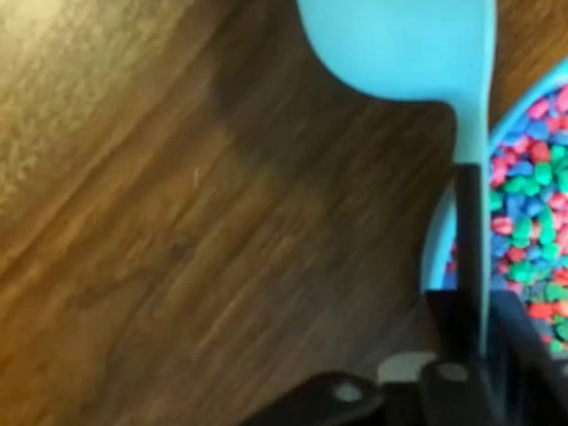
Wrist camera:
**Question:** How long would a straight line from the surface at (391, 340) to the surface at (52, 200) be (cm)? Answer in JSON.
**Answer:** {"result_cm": 13.0}

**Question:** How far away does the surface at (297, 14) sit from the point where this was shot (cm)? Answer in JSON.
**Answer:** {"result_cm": 25.4}

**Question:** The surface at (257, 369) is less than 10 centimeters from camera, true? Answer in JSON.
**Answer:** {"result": false}

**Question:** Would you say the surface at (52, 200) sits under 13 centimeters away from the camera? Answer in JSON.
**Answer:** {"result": false}

